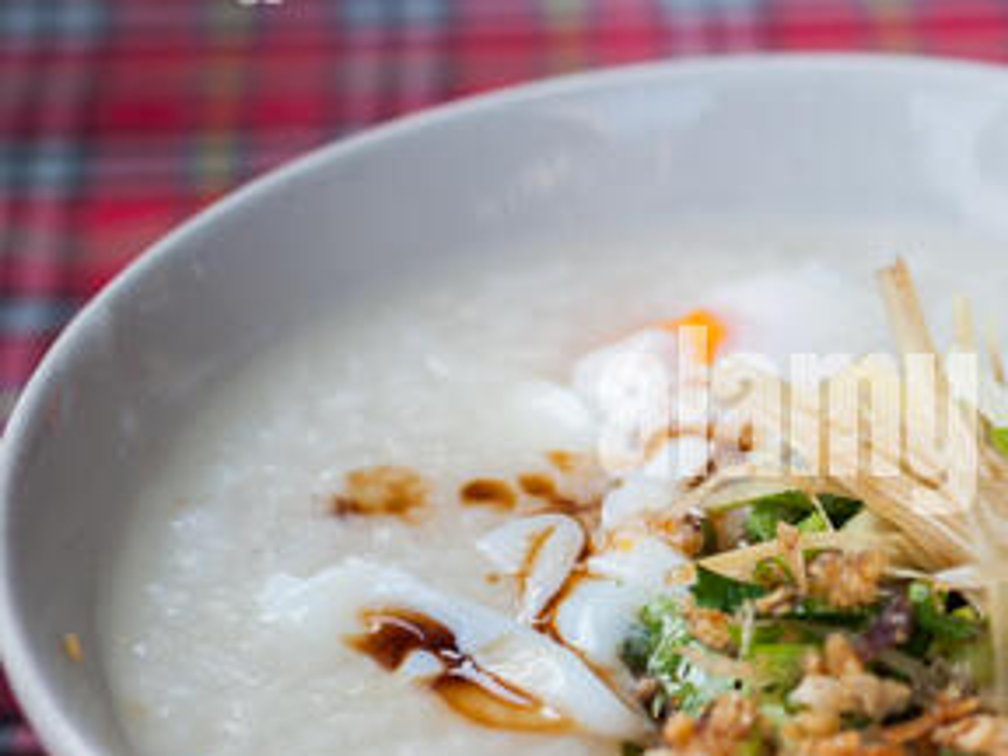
**Question:** How long would a straight line from the soy sauce drizzle @ (453, 670) to the congee broth @ (771, 607) be in cm?
**Answer:** 3.4

